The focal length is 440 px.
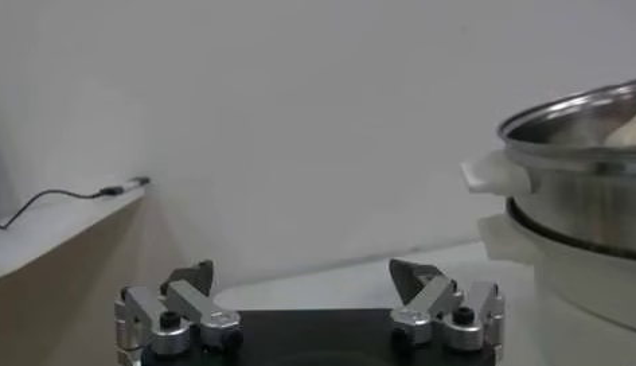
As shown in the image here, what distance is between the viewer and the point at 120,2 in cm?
66.7

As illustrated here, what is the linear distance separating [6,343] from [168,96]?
1.978 feet

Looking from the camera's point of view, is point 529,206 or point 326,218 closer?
point 529,206

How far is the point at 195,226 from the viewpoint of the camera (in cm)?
74.7

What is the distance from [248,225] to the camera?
0.741m

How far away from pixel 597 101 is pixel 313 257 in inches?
17.86

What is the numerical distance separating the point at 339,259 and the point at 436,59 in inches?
13.70

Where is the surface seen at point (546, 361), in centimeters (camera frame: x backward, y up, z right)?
(-43.4, -16.5, 21.1)

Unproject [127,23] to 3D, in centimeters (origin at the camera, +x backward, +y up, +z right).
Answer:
(-67.4, 25.6, -30.7)

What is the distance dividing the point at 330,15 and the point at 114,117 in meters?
0.390

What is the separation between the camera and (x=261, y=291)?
2.330 ft

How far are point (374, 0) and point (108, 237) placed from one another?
596 millimetres

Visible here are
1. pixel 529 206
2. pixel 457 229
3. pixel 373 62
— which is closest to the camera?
pixel 529 206

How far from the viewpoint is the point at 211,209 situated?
738 mm

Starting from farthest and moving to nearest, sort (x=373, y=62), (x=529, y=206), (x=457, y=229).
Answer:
1. (x=457, y=229)
2. (x=373, y=62)
3. (x=529, y=206)

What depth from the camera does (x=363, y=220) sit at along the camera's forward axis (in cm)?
72.8

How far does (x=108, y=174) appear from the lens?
28.91 inches

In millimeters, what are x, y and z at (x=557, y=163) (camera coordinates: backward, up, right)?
(-315, 14, 163)

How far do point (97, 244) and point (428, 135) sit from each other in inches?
23.52

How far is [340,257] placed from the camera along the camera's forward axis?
0.745m

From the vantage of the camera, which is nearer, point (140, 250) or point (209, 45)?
point (209, 45)

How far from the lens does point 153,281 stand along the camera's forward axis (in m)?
0.776

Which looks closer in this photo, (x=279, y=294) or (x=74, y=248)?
(x=279, y=294)
